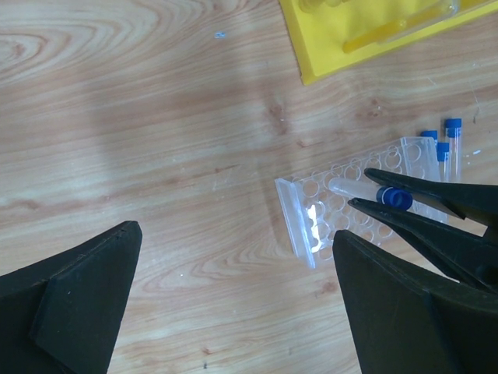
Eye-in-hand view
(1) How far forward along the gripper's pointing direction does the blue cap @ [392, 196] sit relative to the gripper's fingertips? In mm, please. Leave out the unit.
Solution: 34
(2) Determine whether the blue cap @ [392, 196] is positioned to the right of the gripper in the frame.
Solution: Yep.
